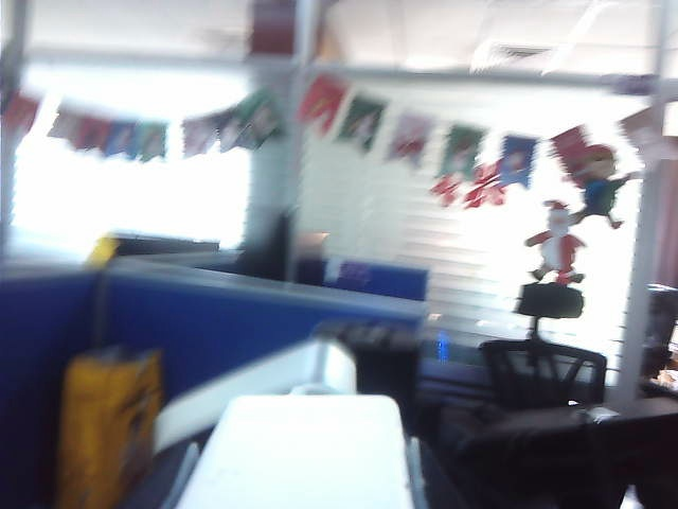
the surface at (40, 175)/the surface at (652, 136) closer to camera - The surface at (652, 136).
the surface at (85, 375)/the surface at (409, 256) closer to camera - The surface at (85, 375).
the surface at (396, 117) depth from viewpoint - 177 cm.
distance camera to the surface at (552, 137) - 168 cm.
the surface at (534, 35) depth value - 179 cm.
